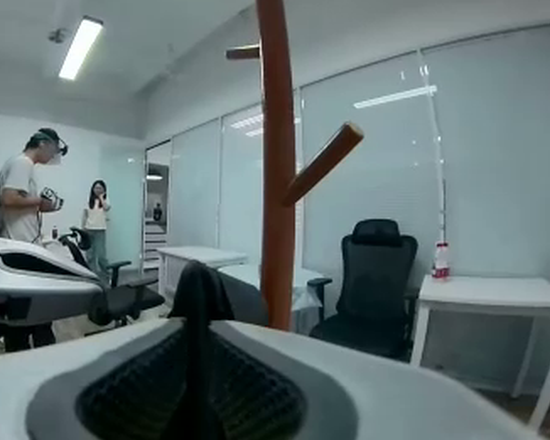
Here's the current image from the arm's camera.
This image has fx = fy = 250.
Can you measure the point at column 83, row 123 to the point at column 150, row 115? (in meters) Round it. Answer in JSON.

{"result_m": 1.22}

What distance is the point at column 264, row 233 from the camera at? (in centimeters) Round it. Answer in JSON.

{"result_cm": 25}

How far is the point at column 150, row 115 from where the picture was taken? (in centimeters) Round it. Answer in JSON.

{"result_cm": 393}

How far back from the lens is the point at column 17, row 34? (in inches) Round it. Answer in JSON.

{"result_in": 62}

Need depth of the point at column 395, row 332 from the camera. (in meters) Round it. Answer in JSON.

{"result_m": 1.53}

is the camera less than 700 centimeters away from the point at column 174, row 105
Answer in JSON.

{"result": true}

